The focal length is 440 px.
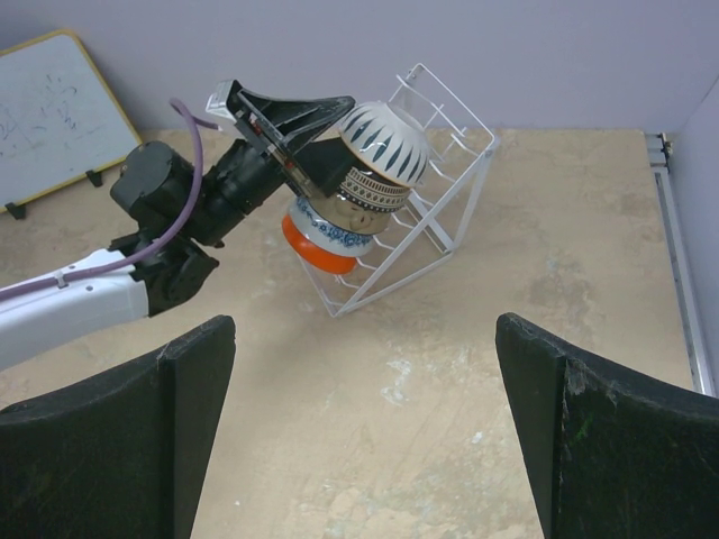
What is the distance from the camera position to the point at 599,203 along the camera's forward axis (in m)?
0.643

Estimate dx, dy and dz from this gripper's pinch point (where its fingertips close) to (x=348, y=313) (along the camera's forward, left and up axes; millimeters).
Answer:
(468, 24, -38)

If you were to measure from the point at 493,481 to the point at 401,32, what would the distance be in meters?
0.600

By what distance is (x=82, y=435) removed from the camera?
7.5 centimetres

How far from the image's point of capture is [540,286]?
59.7cm

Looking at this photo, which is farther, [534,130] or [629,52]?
[534,130]

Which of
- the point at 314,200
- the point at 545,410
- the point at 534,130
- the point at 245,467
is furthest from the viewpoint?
the point at 534,130

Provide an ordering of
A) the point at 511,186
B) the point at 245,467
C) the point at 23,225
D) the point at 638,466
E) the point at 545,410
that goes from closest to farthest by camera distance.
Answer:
the point at 638,466, the point at 545,410, the point at 245,467, the point at 511,186, the point at 23,225

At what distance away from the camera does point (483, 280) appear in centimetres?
61.3

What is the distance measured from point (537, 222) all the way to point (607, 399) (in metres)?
0.610

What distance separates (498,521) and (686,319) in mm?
347

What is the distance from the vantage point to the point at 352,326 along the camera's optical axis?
608 mm

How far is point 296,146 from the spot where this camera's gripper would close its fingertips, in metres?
0.304

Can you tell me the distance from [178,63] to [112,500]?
31.28 inches

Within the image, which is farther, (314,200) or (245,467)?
(245,467)

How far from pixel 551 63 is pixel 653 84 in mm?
154

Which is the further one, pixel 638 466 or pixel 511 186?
pixel 511 186

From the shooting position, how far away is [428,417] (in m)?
0.540

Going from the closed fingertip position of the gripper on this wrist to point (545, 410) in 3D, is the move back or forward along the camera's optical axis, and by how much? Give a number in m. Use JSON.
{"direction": "back", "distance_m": 0.045}

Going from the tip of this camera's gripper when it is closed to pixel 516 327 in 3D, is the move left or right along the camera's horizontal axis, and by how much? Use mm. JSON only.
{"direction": "right", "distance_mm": 44}

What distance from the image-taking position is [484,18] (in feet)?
1.927

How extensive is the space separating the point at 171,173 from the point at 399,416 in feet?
1.229

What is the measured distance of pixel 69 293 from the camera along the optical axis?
0.364 metres

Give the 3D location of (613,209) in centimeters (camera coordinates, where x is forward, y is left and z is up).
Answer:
(63.6, -35.9, 9.6)

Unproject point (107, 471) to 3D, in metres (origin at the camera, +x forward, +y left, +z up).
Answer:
(0.082, 0.049, -0.037)

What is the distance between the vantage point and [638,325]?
55.6cm

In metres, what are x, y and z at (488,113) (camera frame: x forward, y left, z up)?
(0.723, -0.200, 0.266)
